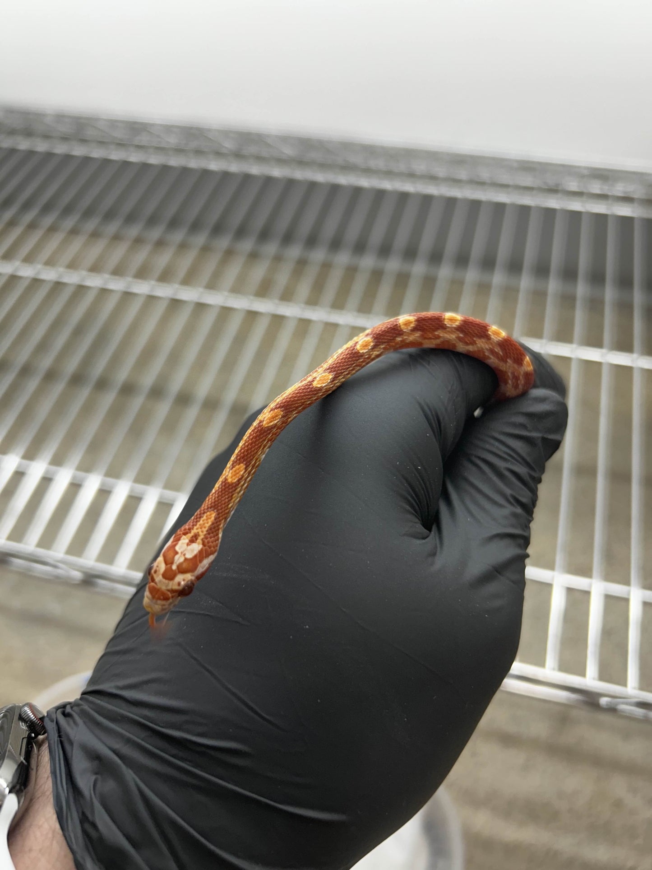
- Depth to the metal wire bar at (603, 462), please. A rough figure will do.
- Roughly 71 centimeters.
